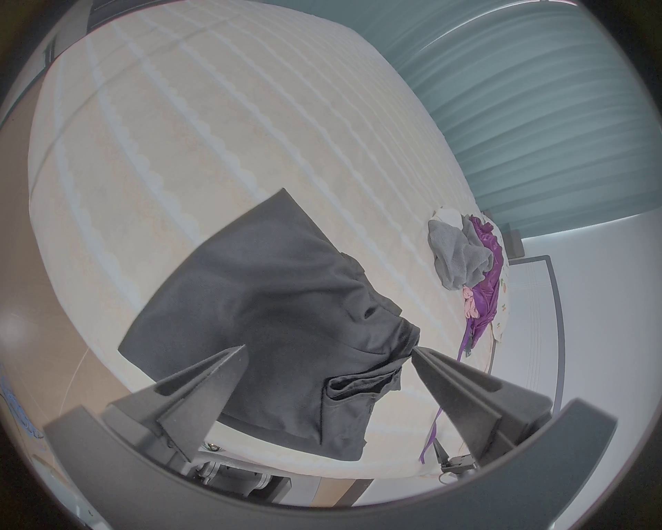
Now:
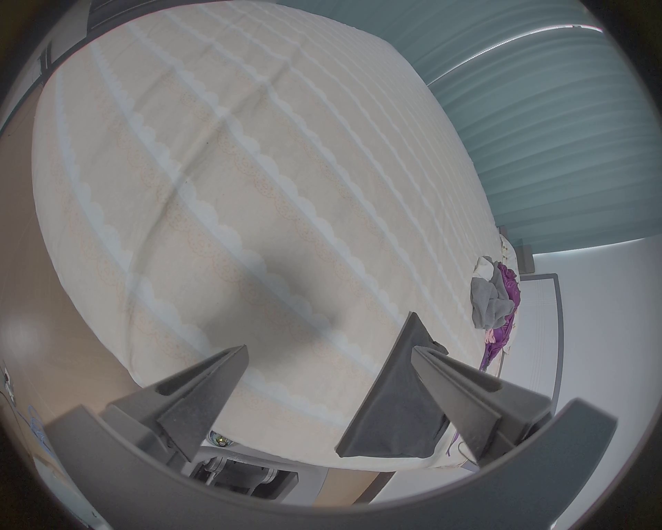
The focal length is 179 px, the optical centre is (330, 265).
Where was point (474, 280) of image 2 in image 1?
[432, 221]
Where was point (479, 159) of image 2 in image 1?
[455, 139]
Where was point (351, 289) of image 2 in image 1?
[186, 143]
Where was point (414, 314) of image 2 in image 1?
[285, 193]
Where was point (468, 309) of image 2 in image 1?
[426, 254]
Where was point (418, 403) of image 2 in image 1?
[304, 347]
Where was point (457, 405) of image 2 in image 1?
on the gripper
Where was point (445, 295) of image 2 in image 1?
[369, 209]
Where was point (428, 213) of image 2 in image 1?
[339, 122]
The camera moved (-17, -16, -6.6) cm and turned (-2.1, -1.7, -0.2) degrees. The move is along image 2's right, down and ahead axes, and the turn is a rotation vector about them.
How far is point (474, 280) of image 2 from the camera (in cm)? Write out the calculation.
Match in image 1: (432, 221)
Lens distortion: too large to triangulate
Estimated depth ≈ 44.1 cm
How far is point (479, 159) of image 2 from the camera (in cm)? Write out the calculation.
Match in image 1: (455, 139)
Lens distortion: too large to triangulate
Estimated depth ≈ 98.7 cm
